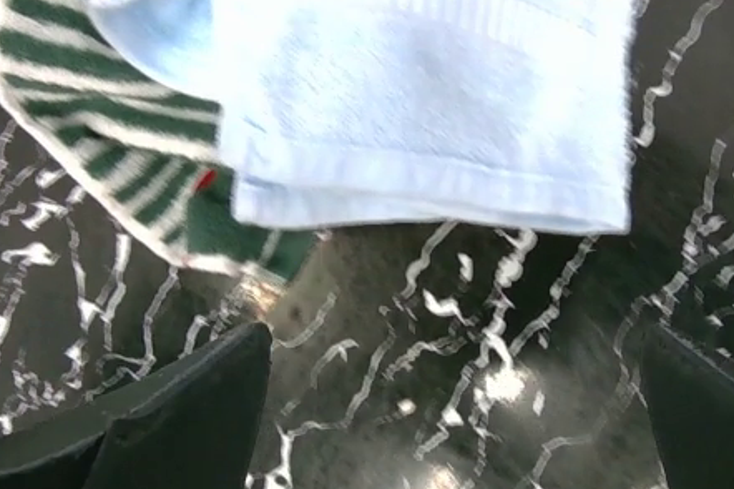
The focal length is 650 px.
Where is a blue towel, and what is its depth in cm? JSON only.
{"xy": [404, 22], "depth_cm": 22.5}
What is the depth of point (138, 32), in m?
0.22
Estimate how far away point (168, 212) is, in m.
0.29
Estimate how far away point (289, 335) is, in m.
0.29
